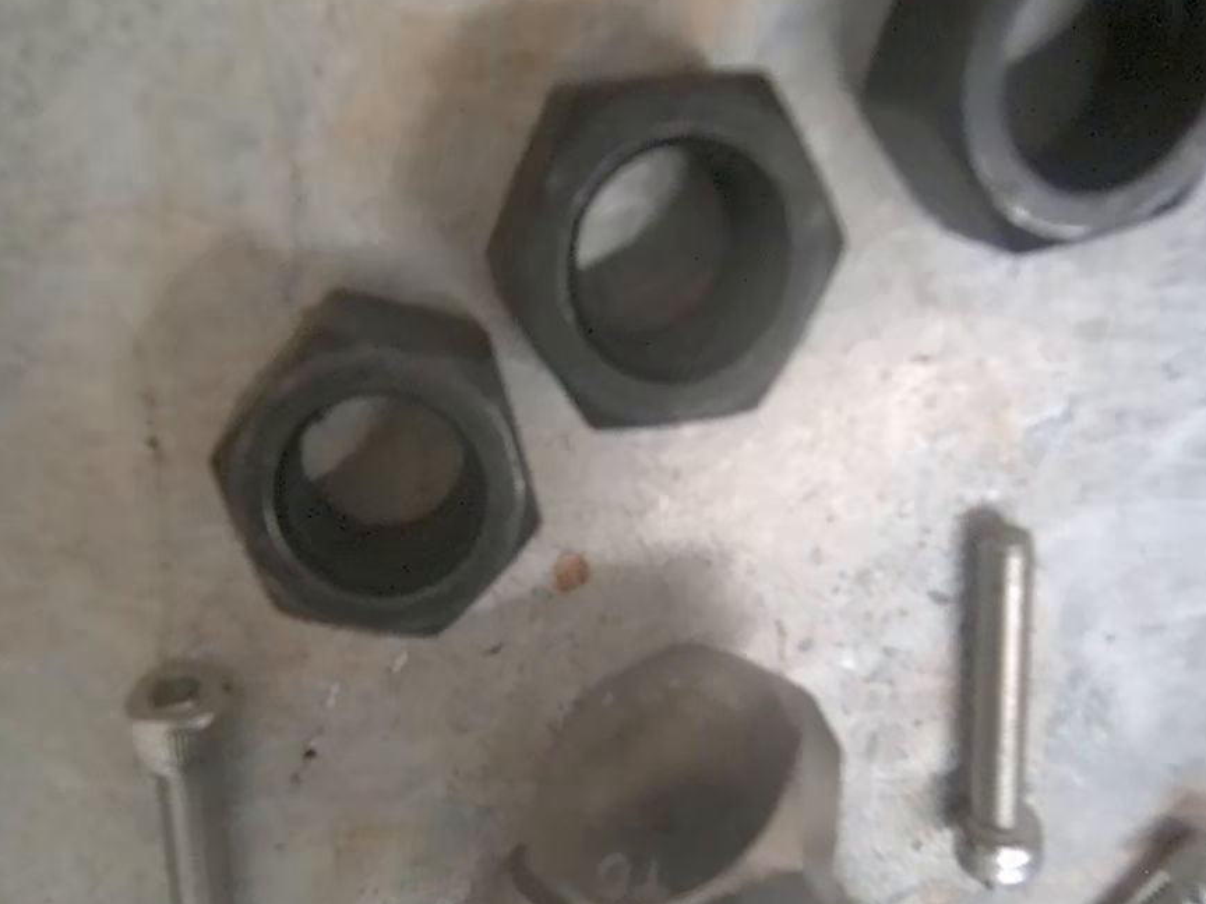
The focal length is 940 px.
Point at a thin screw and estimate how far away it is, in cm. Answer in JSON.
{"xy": [1002, 836], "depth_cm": 9.7}
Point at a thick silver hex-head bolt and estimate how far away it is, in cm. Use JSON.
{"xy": [686, 818], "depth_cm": 7.2}
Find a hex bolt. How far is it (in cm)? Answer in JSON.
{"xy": [1198, 887], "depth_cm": 10.5}
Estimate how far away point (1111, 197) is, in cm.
6.2
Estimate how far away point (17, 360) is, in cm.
6.9
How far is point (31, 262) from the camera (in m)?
0.066
